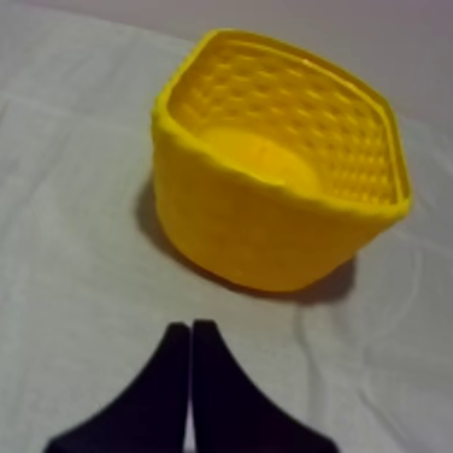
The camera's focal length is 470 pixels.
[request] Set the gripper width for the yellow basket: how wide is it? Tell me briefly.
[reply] I'd say 15.8 centimeters.
